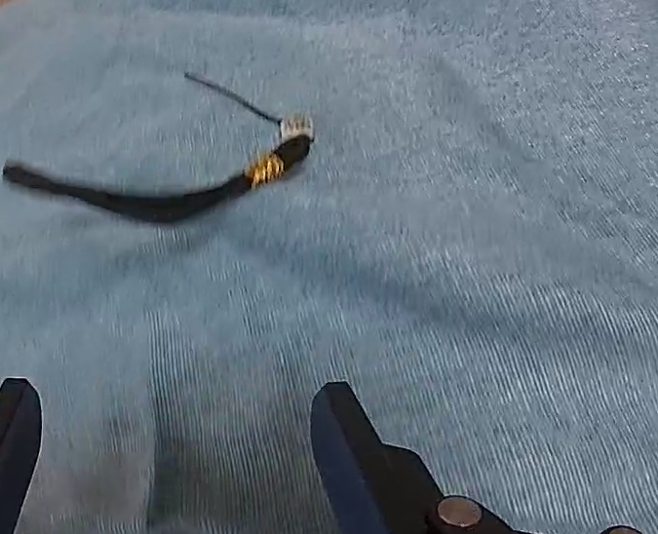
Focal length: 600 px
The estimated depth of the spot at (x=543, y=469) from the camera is 139 millimetres.
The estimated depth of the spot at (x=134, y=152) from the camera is 234 millimetres.
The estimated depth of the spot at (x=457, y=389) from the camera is 156 millimetres.
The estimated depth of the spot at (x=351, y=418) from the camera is 104 millimetres.
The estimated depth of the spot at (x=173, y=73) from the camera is 258 millimetres.
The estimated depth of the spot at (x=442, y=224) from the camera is 184 millimetres.
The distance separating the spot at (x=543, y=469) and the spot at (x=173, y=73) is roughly 222 millimetres.
